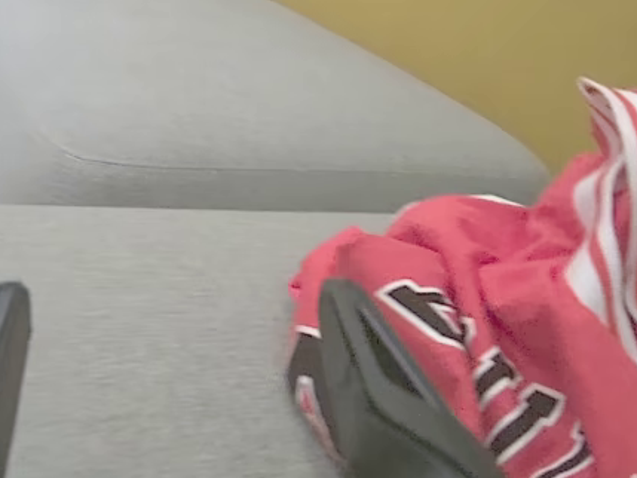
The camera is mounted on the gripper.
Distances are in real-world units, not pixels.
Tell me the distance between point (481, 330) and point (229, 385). About 8.7 centimetres.
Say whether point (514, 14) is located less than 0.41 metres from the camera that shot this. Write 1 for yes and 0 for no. 0
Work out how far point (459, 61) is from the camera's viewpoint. About 103.1 centimetres.
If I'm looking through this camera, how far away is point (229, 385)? About 26.0 centimetres.
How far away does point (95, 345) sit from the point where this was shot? About 26.1 centimetres.
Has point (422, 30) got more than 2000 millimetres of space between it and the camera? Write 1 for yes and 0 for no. 0
